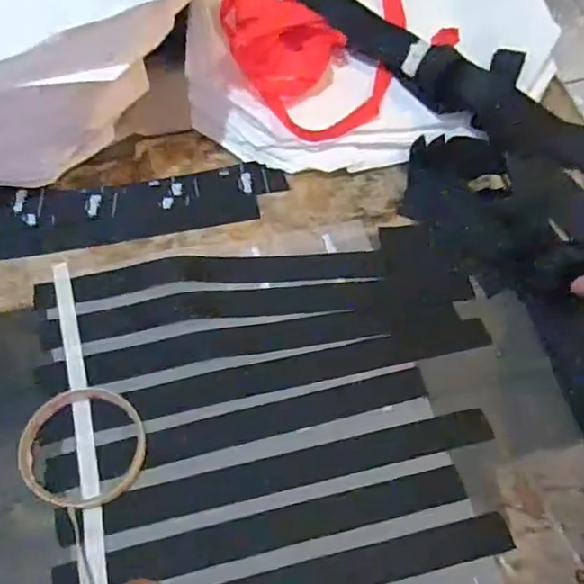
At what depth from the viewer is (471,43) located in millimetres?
558

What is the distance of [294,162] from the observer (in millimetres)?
535

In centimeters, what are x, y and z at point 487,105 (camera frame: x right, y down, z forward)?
(17.6, -16.8, 54.5)

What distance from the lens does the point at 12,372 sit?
0.424m

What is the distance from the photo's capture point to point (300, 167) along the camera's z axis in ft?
1.758

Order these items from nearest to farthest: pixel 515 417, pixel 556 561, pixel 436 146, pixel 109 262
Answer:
pixel 556 561 < pixel 515 417 < pixel 109 262 < pixel 436 146

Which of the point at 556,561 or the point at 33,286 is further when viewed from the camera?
the point at 33,286

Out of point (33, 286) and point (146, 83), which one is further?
point (146, 83)

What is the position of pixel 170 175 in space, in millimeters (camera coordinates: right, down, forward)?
(-109, -104, 526)

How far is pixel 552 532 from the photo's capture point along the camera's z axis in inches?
15.44

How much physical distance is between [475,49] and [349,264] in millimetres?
236

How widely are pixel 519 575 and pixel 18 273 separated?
0.432 metres

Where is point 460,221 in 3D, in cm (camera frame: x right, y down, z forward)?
(14.7, -6.1, 52.0)

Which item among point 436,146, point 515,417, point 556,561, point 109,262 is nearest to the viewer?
point 556,561

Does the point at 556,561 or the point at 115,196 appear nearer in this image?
the point at 556,561

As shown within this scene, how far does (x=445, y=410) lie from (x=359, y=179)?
22.2cm

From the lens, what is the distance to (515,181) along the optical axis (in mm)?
526

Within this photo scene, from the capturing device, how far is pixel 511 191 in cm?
52.6

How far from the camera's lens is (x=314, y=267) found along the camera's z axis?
1.621ft

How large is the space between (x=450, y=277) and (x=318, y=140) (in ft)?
0.552

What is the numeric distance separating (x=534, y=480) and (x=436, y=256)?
194 mm

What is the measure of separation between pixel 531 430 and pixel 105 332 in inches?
12.93

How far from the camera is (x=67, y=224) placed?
0.498 m
